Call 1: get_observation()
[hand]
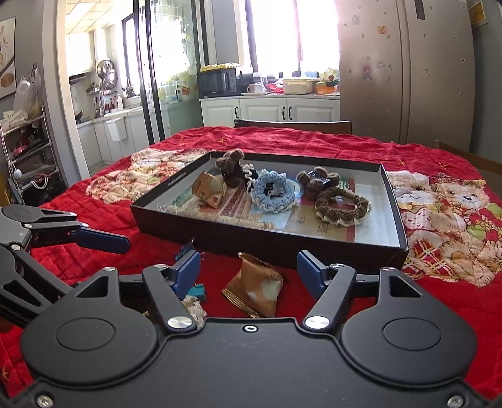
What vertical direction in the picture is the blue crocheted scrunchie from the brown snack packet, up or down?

up

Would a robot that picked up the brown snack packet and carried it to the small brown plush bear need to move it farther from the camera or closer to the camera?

farther

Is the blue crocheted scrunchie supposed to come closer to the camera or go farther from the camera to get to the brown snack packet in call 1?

closer

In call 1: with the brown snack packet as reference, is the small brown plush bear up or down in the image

up

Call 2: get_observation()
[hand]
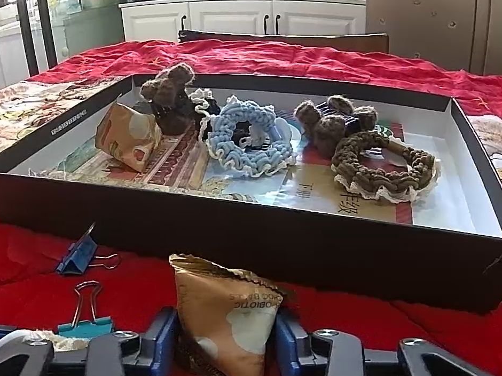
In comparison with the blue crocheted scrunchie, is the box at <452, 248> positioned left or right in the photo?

right

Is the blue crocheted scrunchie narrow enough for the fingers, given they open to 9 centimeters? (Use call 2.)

yep

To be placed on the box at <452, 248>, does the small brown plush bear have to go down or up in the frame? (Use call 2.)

down

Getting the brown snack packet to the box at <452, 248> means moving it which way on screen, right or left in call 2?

right

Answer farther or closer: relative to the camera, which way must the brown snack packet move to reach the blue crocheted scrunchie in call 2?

farther

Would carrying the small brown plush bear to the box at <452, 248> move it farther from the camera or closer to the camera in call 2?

closer

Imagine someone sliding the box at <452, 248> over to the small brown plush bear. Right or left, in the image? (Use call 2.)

left

